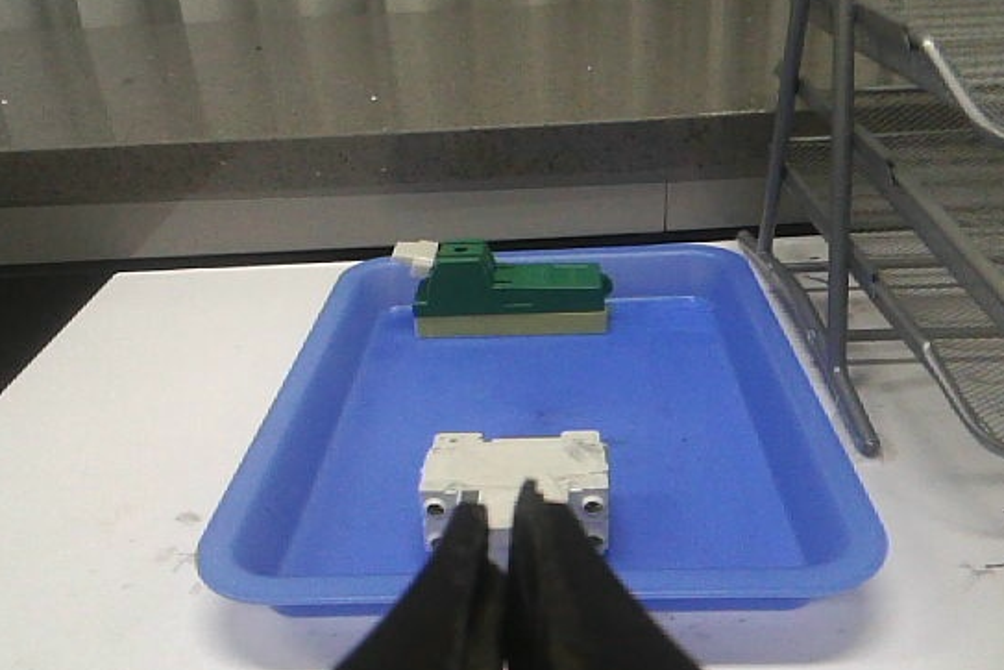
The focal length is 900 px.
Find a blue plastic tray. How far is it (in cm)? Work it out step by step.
Pixel: (742, 508)
Edge pixels: (257, 434), (828, 425)
Apparent size = √((828 - 257)² + (434 - 425)²) = 571 px
Actual size ≈ 25.7 cm
Depth = focal length · actual size / apparent size = 900 · 25.7 / 571 = 40.5 cm
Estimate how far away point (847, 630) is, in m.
0.33
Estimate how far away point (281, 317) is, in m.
0.60
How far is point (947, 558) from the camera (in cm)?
36.6
